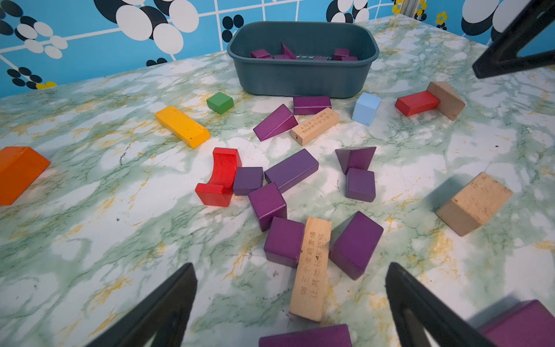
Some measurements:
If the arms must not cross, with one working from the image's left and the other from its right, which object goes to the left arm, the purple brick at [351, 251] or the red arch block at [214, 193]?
the red arch block

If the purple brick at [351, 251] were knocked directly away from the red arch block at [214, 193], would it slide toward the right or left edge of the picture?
right

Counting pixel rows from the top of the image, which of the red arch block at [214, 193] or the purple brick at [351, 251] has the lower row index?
the red arch block

